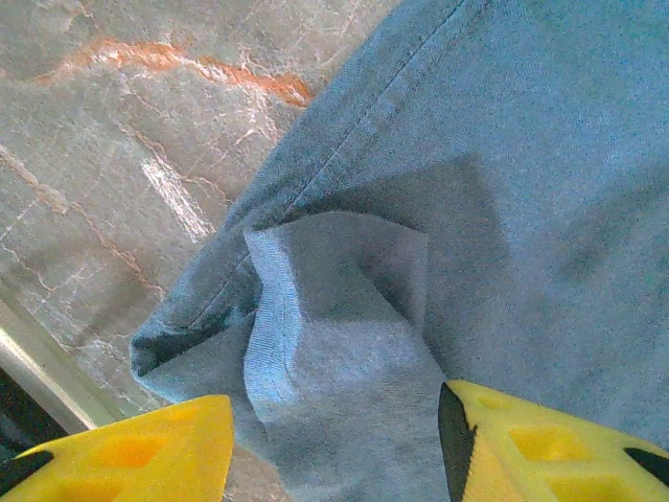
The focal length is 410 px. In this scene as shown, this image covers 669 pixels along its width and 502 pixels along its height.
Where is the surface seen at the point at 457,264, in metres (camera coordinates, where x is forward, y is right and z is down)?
(0.134, 0.042, 0.004)

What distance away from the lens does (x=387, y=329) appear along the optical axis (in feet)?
0.379

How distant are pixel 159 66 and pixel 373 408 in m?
0.117

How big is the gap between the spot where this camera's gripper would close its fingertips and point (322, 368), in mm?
23

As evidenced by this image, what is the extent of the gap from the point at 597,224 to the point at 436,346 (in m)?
0.066

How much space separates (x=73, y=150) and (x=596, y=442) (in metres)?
0.144

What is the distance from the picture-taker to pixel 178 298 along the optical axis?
0.126m

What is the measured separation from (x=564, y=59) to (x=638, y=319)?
0.092m

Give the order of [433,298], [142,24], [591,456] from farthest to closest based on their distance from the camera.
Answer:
[433,298], [142,24], [591,456]

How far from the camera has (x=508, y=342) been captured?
144mm

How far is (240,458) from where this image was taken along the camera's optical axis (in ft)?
0.517

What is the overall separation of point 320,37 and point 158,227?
0.243 feet

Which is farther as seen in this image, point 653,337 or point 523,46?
point 653,337

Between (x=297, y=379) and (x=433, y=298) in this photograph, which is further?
(x=433, y=298)

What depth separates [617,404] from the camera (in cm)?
15.3

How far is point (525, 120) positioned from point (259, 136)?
0.258 feet

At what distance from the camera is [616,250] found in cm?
13.4

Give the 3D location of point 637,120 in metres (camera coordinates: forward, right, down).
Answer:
(0.121, 0.092, -0.039)

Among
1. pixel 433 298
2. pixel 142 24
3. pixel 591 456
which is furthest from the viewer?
pixel 433 298

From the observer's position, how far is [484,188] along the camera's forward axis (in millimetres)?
127

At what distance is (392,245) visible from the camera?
0.410 feet

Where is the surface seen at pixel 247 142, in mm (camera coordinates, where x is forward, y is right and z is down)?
(121, -24, -32)

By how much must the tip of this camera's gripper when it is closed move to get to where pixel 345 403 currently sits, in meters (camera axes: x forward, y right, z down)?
(0.029, 0.004, 0.011)

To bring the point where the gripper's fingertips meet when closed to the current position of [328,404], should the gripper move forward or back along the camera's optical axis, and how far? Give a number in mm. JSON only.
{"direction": "forward", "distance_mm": 29}

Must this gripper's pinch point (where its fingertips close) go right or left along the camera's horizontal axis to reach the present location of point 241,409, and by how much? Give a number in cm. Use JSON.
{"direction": "left", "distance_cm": 2.9}

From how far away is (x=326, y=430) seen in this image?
12.9cm
